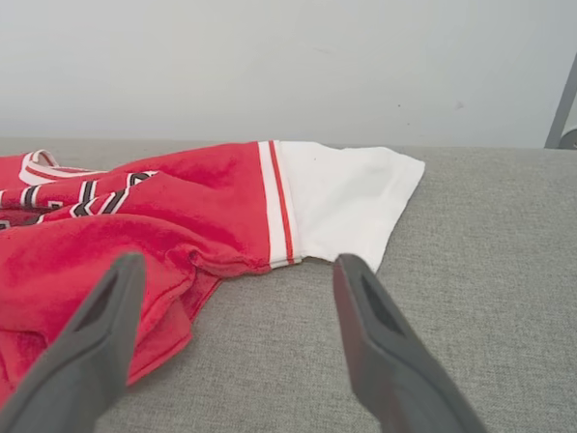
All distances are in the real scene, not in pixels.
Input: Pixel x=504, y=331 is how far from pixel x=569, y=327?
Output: 3.4 cm
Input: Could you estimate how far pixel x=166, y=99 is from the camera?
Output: 57.6 cm
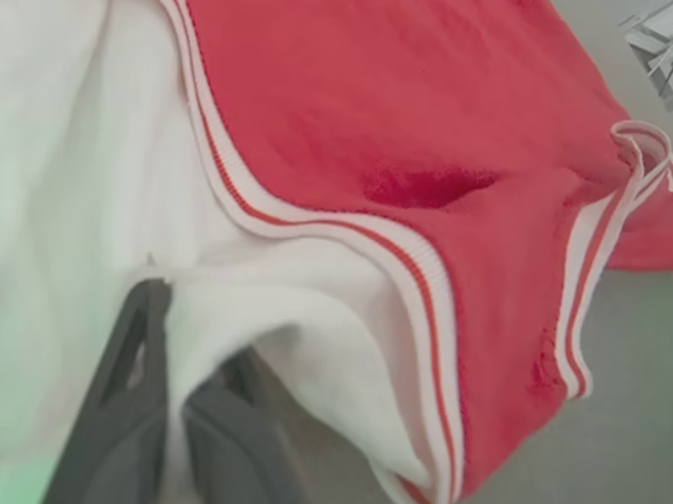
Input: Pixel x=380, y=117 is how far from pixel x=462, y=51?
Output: 8.9 cm
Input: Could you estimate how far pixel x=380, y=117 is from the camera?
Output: 21.7 cm
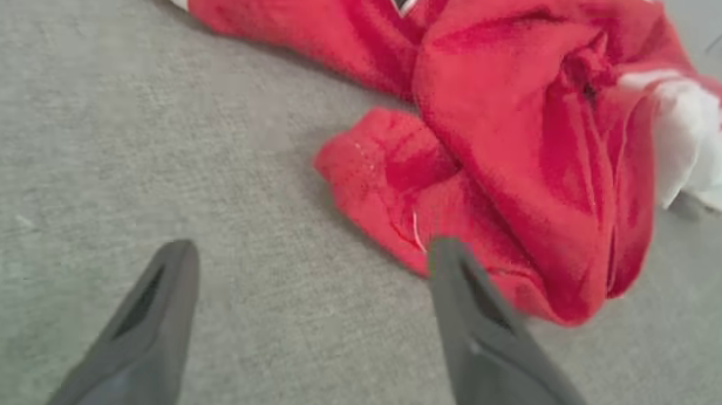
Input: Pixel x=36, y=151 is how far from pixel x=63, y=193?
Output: 1.5 cm
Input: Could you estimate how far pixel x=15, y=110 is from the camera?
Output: 15.1 cm
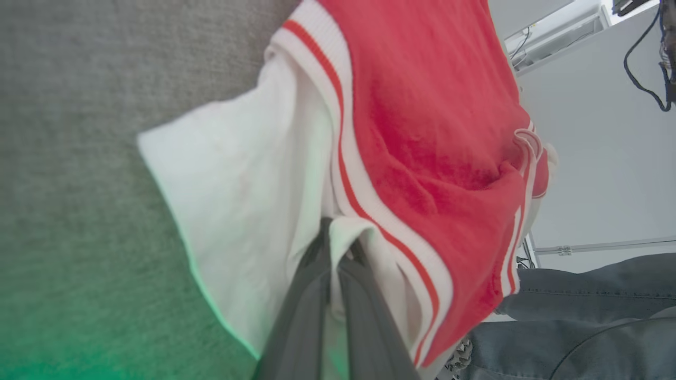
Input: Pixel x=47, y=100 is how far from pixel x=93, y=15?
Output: 2.2 cm
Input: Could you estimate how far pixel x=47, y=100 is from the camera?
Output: 4.9 cm
